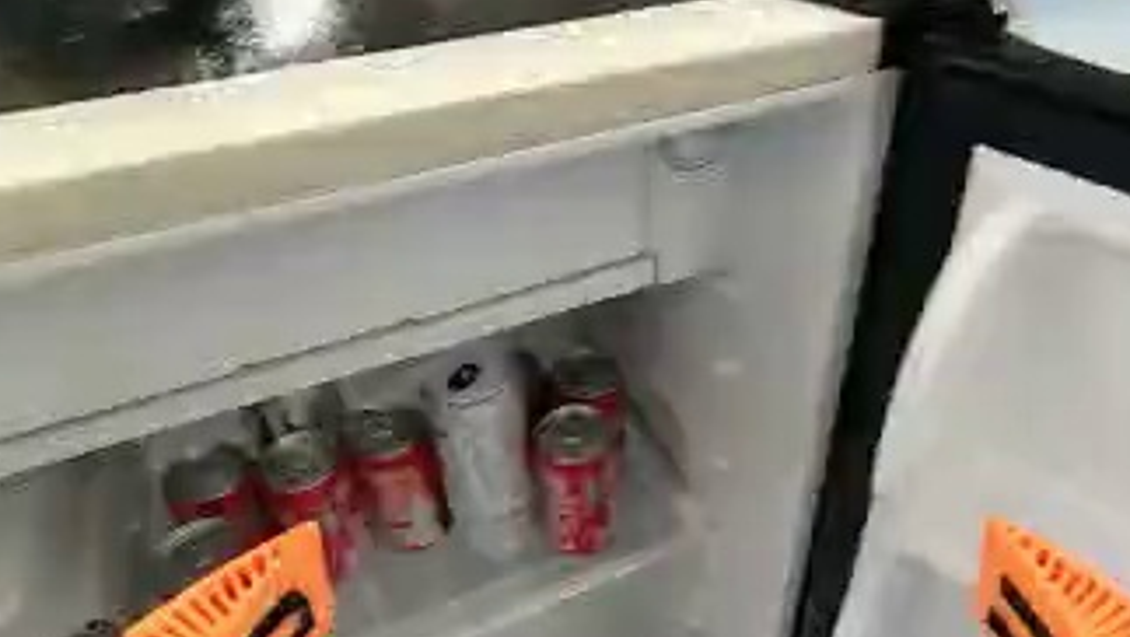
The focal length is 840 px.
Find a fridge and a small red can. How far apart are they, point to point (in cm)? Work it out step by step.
Fridge: at (400, 99), depth ~ 25.2 cm
Small red can: at (571, 446), depth ~ 54.8 cm
Difference across the image ~ 13.7 cm
Depth difference = 54.8 - 25.2 = 29.6 cm
Straight-line distance = sqrt(difference across the image**2 + depth difference**2) = sqrt(13.7**2 + 29.6**2) = 32.6 cm
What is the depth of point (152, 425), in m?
0.378
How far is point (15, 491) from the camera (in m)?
0.434
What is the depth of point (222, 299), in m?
0.345
